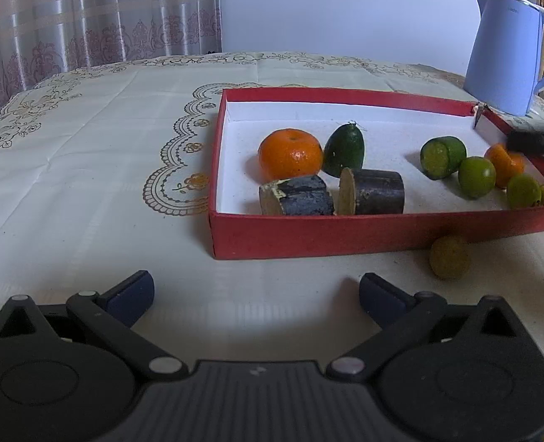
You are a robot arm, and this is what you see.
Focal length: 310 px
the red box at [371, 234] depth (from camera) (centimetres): 16
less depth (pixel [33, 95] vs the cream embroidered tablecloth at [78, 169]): cream embroidered tablecloth at [78, 169]
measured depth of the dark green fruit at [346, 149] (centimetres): 21
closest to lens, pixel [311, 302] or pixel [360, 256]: pixel [311, 302]
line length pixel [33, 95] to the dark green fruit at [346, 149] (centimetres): 55
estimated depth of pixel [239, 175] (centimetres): 23
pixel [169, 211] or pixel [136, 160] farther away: pixel [136, 160]
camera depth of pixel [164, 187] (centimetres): 21
